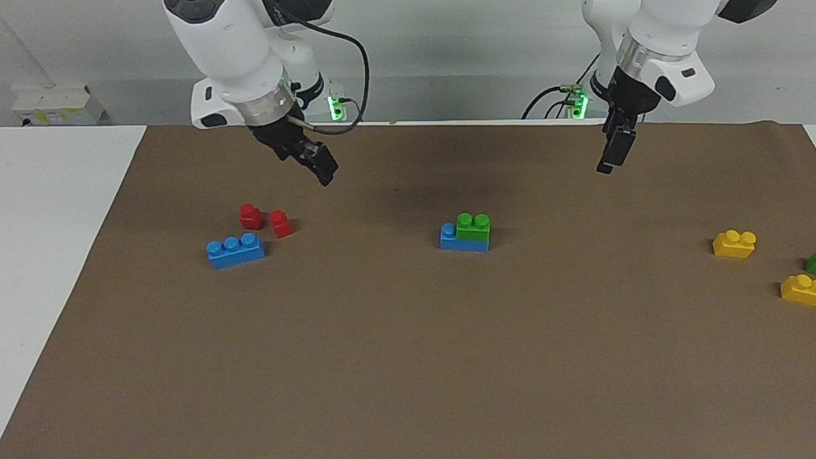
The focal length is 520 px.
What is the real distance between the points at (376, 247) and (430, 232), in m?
0.11
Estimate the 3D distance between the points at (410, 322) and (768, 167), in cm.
88.4
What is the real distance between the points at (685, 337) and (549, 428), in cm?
30.3
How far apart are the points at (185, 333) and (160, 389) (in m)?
0.10
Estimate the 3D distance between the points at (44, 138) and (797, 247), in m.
1.67
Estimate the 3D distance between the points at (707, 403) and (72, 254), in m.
1.21
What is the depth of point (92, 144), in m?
1.18
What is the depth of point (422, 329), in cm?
93.9
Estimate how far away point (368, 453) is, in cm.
81.5
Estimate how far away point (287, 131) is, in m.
0.70
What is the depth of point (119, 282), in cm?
97.6
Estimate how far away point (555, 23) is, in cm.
174.9
